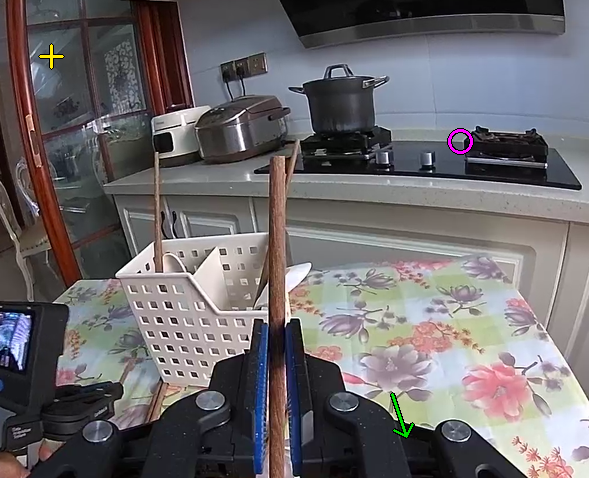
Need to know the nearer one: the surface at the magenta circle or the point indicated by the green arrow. The point indicated by the green arrow
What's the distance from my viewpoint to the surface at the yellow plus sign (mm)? 1138 millimeters
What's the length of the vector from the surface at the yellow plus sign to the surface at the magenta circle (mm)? 1650 millimeters
